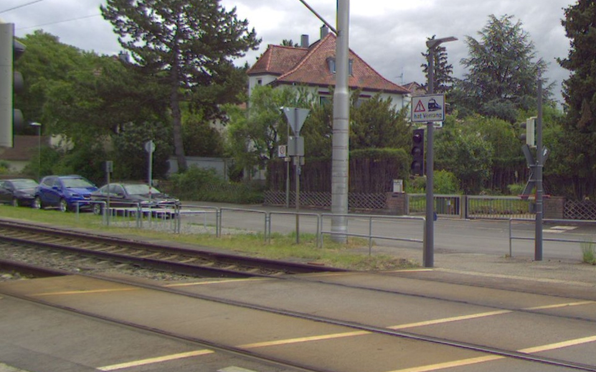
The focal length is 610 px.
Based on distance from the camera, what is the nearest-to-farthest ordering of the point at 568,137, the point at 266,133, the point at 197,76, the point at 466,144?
the point at 568,137
the point at 466,144
the point at 266,133
the point at 197,76

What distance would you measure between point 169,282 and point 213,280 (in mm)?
563

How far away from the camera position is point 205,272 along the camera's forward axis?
10879 mm

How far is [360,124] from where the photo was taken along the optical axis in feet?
104

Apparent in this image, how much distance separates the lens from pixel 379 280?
8840 millimetres

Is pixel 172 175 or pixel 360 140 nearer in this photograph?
pixel 360 140

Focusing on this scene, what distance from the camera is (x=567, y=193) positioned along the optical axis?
22.3m

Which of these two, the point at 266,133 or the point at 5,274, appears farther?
the point at 266,133

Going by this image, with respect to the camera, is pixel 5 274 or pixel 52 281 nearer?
pixel 52 281

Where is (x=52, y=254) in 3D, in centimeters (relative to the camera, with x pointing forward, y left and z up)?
(1256, 445, -122)

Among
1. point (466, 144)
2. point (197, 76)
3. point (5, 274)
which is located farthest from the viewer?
point (197, 76)

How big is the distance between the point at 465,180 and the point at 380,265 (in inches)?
896

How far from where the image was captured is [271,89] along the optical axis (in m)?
36.3

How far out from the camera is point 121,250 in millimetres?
12602

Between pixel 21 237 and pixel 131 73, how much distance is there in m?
28.9

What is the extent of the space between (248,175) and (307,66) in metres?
7.95

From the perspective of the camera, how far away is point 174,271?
1001 cm

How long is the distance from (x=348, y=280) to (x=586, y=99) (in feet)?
51.9

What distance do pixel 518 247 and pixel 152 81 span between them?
32228 mm

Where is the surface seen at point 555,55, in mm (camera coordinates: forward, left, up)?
(22830, -10122, 4997)

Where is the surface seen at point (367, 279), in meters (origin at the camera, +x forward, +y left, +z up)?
(8.94, -1.03, -1.30)

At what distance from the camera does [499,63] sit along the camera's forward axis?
4865 cm

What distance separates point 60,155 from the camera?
50.2 metres
